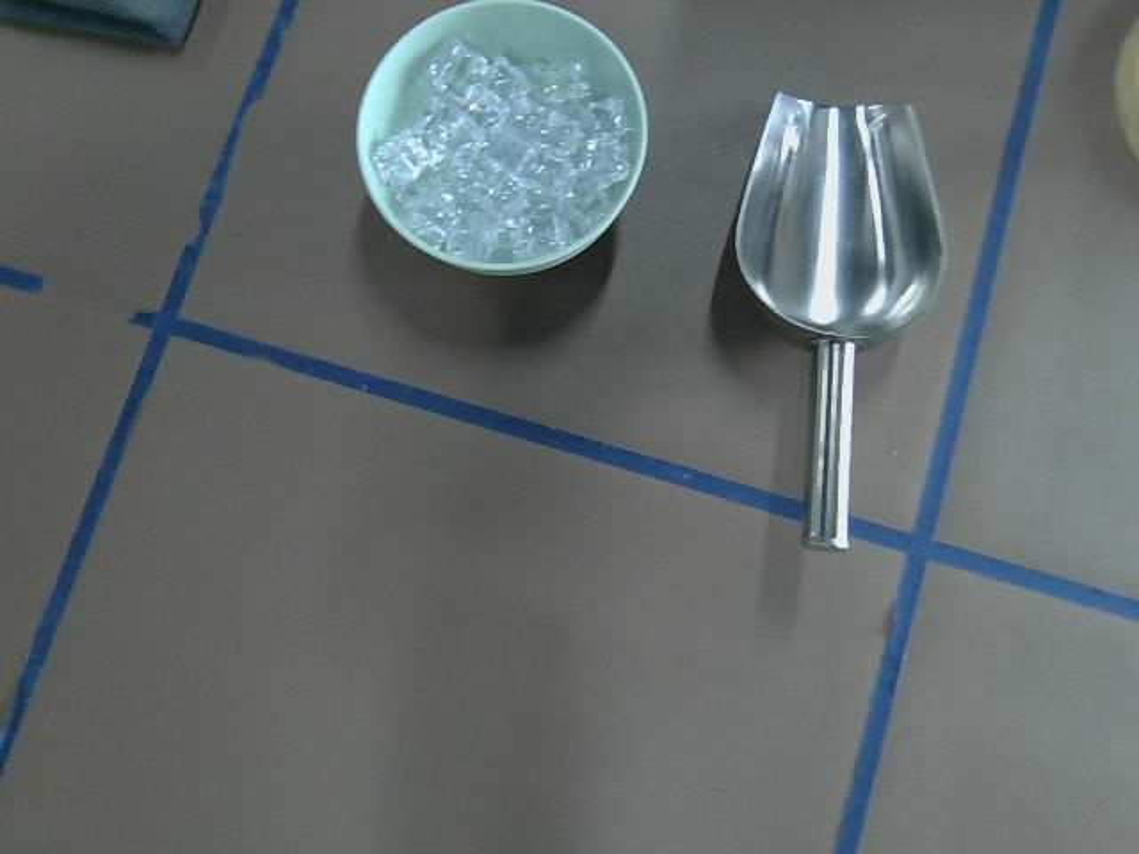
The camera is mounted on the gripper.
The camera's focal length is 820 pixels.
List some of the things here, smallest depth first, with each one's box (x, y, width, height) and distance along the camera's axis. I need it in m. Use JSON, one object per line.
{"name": "metal scoop", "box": [735, 94, 208, 456], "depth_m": 0.389}
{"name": "light green bowl", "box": [356, 0, 292, 274], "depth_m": 0.404}

